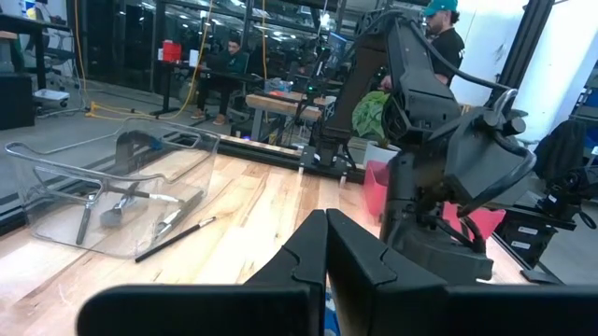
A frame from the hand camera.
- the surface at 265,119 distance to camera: 2.29 metres
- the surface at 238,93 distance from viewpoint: 4.18 metres
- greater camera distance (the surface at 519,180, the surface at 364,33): the surface at 364,33
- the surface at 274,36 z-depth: 4.09 metres
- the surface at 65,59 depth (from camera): 4.14 metres
